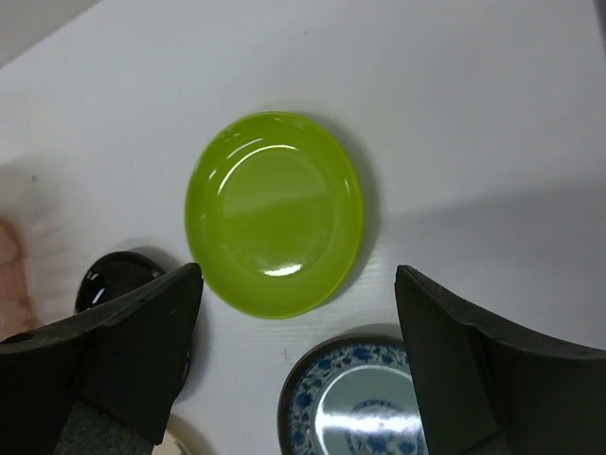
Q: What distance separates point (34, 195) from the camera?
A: 0.421 metres
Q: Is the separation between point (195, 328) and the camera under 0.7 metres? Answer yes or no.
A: yes
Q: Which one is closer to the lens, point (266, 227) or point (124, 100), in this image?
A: point (266, 227)
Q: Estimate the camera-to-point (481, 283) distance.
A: 0.227 metres
